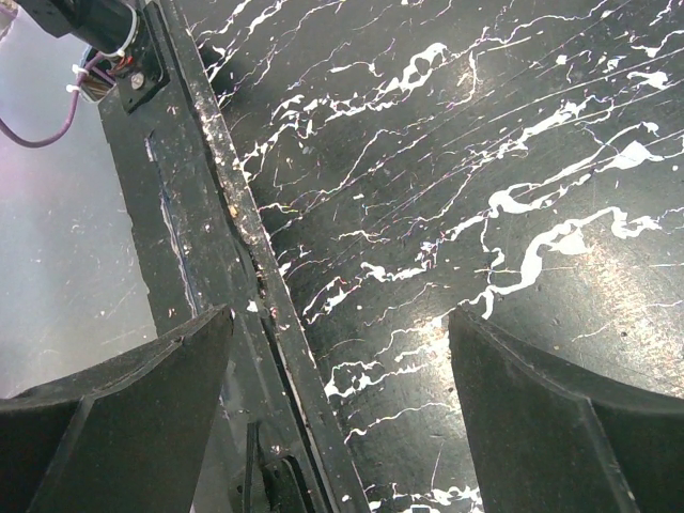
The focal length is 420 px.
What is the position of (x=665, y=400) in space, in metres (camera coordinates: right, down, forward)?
(0.055, 0.024, 0.071)

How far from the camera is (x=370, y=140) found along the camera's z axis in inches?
13.12

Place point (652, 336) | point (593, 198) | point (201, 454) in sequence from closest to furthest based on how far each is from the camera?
point (201, 454) → point (652, 336) → point (593, 198)

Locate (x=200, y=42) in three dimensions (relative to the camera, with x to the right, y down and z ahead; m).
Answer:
(-0.153, -0.235, 0.447)

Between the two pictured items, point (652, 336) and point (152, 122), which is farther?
point (152, 122)

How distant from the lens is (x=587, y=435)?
6.6cm

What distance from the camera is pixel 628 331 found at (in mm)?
237

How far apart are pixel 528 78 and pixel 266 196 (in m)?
0.225

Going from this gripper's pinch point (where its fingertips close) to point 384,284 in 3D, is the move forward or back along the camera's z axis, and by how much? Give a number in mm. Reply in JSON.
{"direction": "forward", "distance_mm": 162}

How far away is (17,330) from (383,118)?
1.740 ft

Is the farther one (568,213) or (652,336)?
(568,213)

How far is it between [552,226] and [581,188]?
0.029 meters

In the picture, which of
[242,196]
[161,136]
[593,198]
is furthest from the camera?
[161,136]

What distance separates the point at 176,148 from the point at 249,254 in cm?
15.9

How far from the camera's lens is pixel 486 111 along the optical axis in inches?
11.54

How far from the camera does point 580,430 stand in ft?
0.222

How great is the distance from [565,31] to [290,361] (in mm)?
311

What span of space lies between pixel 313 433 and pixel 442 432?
0.104m

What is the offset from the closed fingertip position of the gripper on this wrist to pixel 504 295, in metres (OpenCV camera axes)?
(0.107, 0.003, 0.122)

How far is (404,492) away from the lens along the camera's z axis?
0.283 meters

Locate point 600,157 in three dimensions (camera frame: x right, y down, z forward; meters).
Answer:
(0.159, -0.064, 0.257)

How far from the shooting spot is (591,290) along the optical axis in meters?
0.249

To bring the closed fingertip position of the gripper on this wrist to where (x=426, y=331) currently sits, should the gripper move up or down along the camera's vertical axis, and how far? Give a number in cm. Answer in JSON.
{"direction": "down", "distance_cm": 3.0}

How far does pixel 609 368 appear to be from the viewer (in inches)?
9.42

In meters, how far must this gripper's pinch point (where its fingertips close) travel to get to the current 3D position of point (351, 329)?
0.172

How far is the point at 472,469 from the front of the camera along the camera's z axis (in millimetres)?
265

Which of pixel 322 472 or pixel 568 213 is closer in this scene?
pixel 568 213
